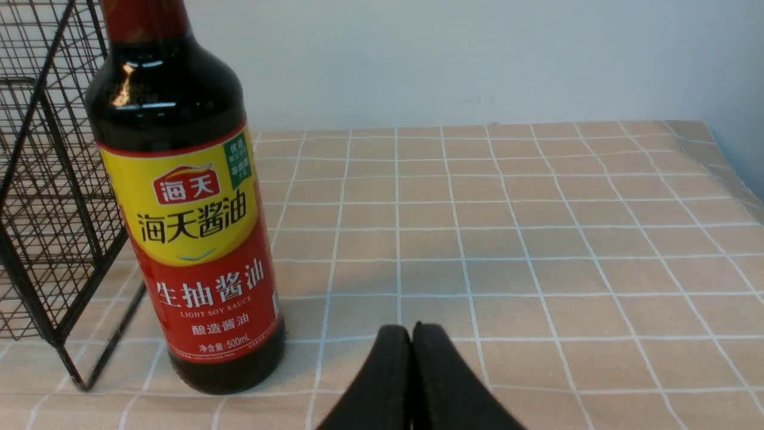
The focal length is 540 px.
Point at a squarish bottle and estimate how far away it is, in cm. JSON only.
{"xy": [165, 99], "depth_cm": 20.3}
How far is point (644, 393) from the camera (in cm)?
30.0
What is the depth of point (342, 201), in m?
0.48
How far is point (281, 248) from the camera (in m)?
0.42
